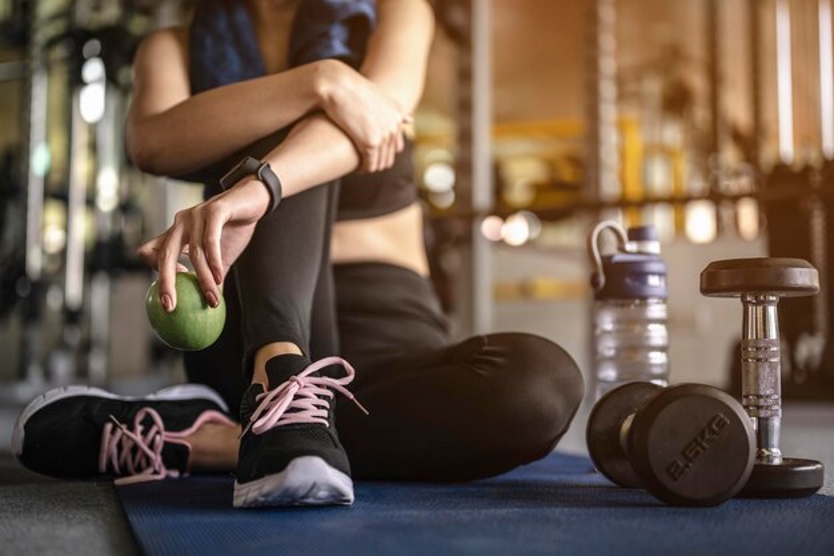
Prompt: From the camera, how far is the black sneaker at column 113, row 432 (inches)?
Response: Roughly 58.2 inches.

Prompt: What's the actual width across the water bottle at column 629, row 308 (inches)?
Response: The water bottle at column 629, row 308: about 3.5 inches.

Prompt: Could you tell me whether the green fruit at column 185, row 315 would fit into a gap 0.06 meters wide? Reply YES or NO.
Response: NO.

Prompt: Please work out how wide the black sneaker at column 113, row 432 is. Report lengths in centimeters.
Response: Probably around 9.3 centimeters.

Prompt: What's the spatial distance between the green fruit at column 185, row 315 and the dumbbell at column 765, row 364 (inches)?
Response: 20.9 inches

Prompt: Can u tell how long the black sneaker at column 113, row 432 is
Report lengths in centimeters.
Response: Probably 23.0 centimeters.

